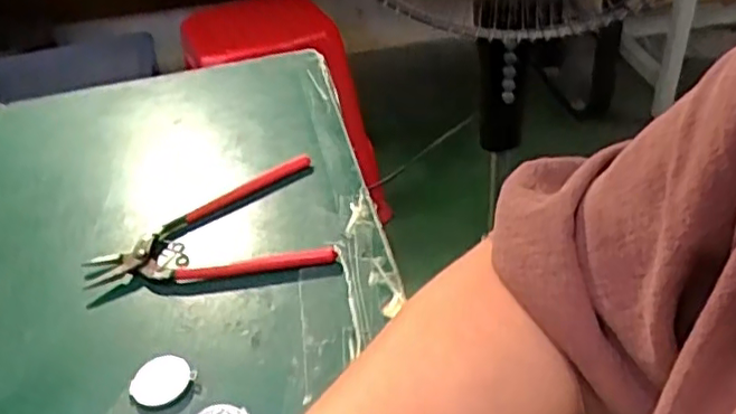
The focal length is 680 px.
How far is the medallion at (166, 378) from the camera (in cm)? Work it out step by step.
Edges: (130, 381), (195, 381)
Real size across the view ≈ 3.4 cm
Size in pixels = 195 − 130 = 65 px
Distance = focal length × real size ÷ size in pixels = 680 × 3.4 ÷ 65 = 35.6 cm
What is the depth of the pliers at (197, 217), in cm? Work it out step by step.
Edges: (86, 287), (310, 159)
Real size across the view ≈ 16.9 cm
Size in pixels = √((310 − 86)² + (287 − 159)²) = 258 px
Distance = focal length × real size ÷ size in pixels = 680 × 16.9 ÷ 258 = 44.5 cm
